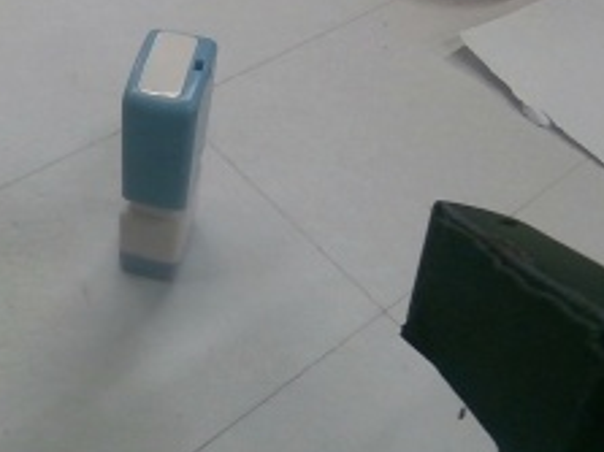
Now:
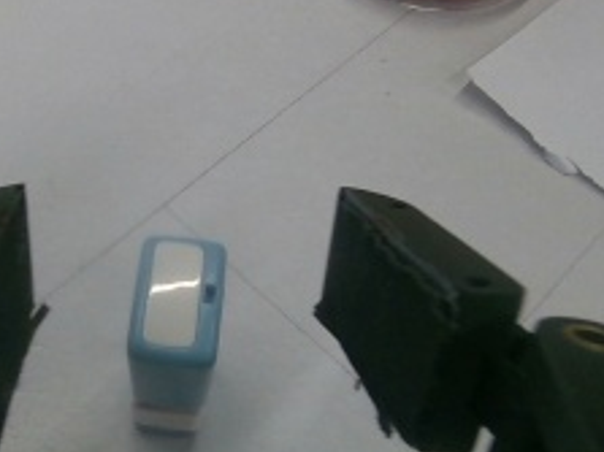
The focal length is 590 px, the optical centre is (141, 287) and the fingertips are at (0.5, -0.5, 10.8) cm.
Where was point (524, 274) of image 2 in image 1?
[493, 196]
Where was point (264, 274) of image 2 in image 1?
[255, 167]
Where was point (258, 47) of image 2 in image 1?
[274, 0]
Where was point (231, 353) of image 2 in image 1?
[216, 222]
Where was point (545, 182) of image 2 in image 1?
[520, 129]
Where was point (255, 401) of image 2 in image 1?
[235, 263]
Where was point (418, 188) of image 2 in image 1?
[404, 121]
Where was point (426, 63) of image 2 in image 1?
[424, 29]
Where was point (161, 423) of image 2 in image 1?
[144, 250]
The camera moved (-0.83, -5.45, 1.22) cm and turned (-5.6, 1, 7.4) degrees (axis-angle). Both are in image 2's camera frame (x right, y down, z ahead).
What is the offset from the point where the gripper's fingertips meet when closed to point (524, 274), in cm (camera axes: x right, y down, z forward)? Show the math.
Same point in image 1: (493, 196)
Lens distortion: small
Corrected for the turn = (493, 196) rotated by (5.6, -1, -7.4) degrees = (469, 92)
Disparity in y = 92 - 274 = -182 px
Pixels from centre = 92 - 287 = -195 px
Depth = (focal length × move down - pixels from centre × move ahead) / disparity = (590 × (-5.45) - (-195) × 1.22) / (-182) = (-3215.5 - (-237.9)) / (-182) = -2977.6 / (-182) = 16.4 cm
Right of the camera ≈ 10.8 cm
Down from the camera ≈ -0.4 cm
From the fingertips = (right, down, depth) - fingertips = (10.8, -0.4, 16.4) - (0.5, -0.5, 10.8) = (10.3, 0.1, 5.6) cm
Between the fingers? no
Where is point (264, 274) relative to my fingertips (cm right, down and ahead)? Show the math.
Same point in image 1: (255, 167)
Lens distortion: small
Corrected for the turn = (255, 167) rotated by (5.6, -1, -7.4) degrees = (227, 93)
Disparity in y = 93 - 274 = -181 px
Pixels from centre = 93 - 287 = -194 px
Depth = (focal length × move down - pixels from centre × move ahead) / disparity = (590 × (-5.45) - (-194) × 1.22) / (-181) = (-3215.5 - (-236.68)) / (-181) = -2978.82 / (-181) = 16.5 cm
Right of the camera = (x - centre x) × depth / focal length = (264 - 141) × 16.5 / 590 = 3.4 cm
Down from the camera = (y - centre y) × depth / focal length = (274 - 287) × 16.5 / 590 = -0.4 cm
From the fingertips = (right, down, depth) - fingertips = (3.4, -0.4, 16.5) - (0.5, -0.5, 10.8) = (2.9, 0.1, 5.7) cm
Between the fingers? no
